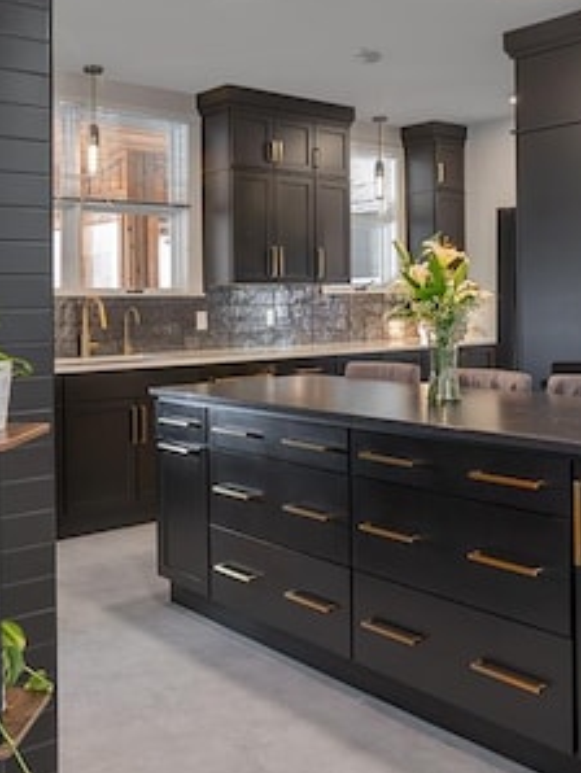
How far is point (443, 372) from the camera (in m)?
3.020
